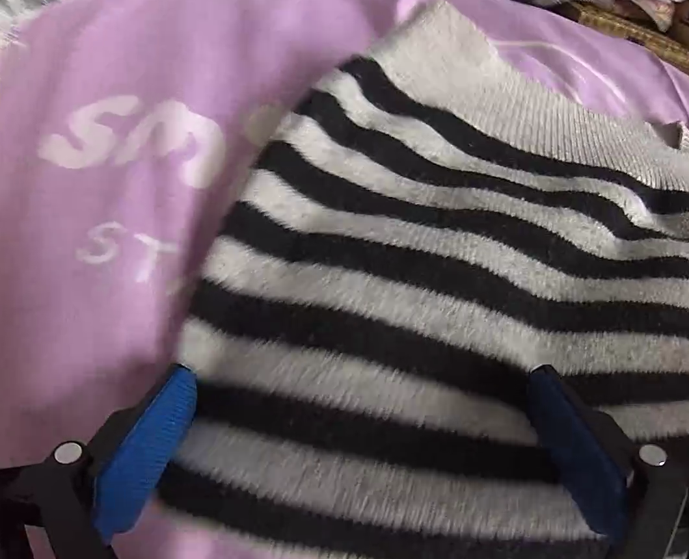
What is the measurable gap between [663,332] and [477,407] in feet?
0.27

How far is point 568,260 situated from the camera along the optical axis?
141 mm

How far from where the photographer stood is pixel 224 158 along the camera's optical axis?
178 millimetres

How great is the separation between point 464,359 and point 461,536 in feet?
0.18

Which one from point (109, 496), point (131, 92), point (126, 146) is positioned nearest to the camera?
point (109, 496)

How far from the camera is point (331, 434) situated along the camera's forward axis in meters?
0.11

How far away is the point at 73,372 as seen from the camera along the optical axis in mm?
117

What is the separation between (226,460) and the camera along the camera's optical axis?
103 mm

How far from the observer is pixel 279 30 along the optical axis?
24.2 cm

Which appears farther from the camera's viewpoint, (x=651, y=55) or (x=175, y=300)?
(x=651, y=55)

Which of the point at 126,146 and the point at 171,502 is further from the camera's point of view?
the point at 126,146

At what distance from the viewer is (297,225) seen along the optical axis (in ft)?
0.48

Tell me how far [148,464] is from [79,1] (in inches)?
21.52

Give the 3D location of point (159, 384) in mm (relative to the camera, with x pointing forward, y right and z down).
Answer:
(101, -52, 30)

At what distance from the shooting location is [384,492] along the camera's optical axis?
3.79 inches

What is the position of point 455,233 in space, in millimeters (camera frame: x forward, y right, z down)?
(143, 41, -17)

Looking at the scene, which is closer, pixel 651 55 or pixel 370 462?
pixel 370 462

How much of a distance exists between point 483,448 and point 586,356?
5.1 centimetres

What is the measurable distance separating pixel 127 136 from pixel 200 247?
0.09 meters

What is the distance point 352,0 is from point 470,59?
0.524ft

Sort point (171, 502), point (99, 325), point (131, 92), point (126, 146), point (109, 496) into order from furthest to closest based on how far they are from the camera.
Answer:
point (131, 92)
point (126, 146)
point (99, 325)
point (171, 502)
point (109, 496)

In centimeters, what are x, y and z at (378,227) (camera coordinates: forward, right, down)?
(14.3, 1.2, -1.9)

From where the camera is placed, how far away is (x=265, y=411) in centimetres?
11.2
